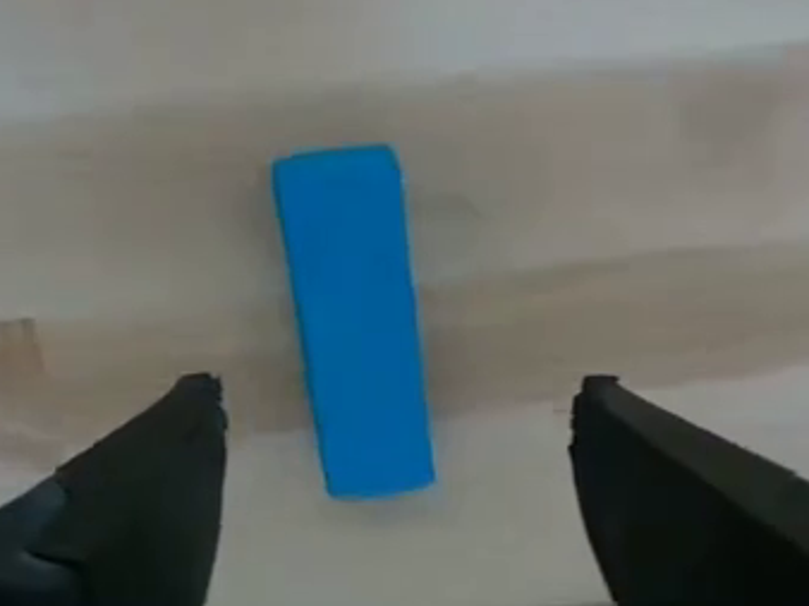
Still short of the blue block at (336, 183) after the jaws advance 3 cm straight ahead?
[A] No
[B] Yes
B
